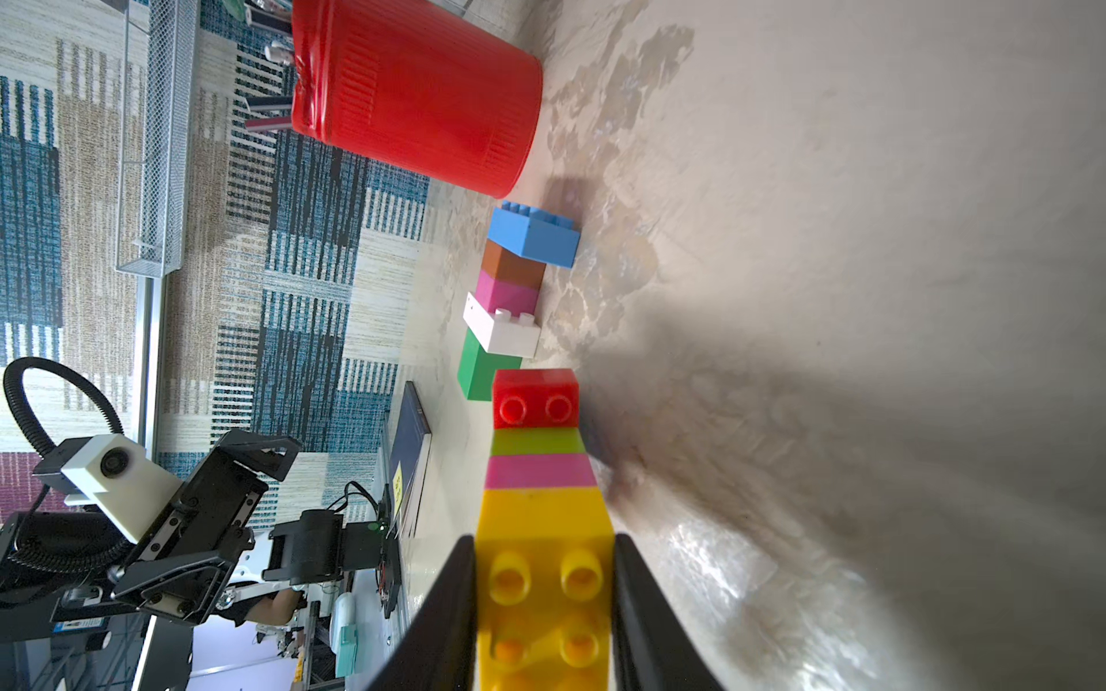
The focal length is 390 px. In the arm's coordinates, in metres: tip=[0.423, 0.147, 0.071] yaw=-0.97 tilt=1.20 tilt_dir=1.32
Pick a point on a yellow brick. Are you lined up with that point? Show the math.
Yellow brick: pixel (541, 574)
Going straight down, the gripper lands at: (710, 545)
Error right in the image ≈ 0.011 m, after correcting for the viewing angle (in raw pixels, the point is left of the landing spot)
Error up in the image ≈ 0.000 m
Image right, in the arm's axes = (cos(yaw), sin(yaw)) = (cos(-0.97), sin(-0.97)) = (0.565, -0.825)
Image up, in the arm's axes = (-sin(yaw), cos(yaw)) = (0.825, 0.565)
Move = error right × image right + error up × image up = 0.011 × (0.565, -0.825) + 0.000 × (0.825, 0.565) = (0.006, -0.009) m
Target = tip + move = (0.423, 0.147) + (0.006, -0.009) = (0.429, 0.138) m
Length of the move = √(0.006² + (-0.009)²) = 0.011 m
Lined up (within 0.02 m)? 0.011 < 0.02, so yes
